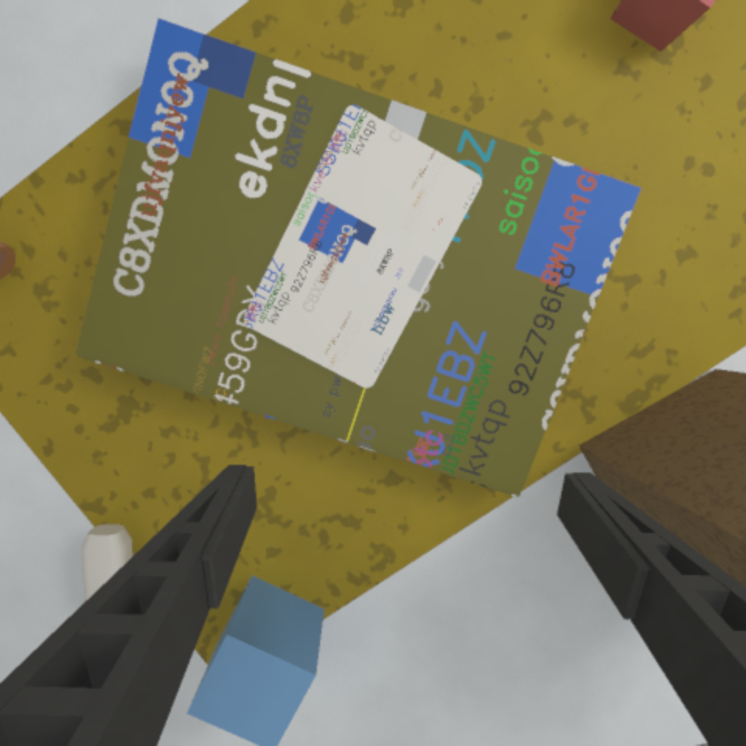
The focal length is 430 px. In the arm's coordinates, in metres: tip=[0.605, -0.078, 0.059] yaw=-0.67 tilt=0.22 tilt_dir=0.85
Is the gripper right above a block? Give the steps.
Block: at (261, 665)
Where the gripper would land: (387, 418)
Gap right in the image ≈ -0.044 m
Gap up in the image ≈ -0.087 m
Image right, in the arm's axes = (cos(yaw), sin(yaw)) = (cos(-0.67), sin(-0.67)) = (0.784, -0.621)
Image up, in the arm's axes = (-sin(yaw), cos(yaw)) = (0.621, 0.784)
Move = gap right · image right + gap up · image up = -0.044 · (0.784, -0.621) + (-0.087) · (0.621, 0.784) = (-0.089, -0.041) m
New position = tip + move = (0.605, -0.078) + (-0.089, -0.041) = (0.516, -0.119) m
Length of the move = √((-0.089)² + (-0.041)²) = 0.098 m
Lined up (within 0.02 m)? 0.098 ≥ 0.02, so no
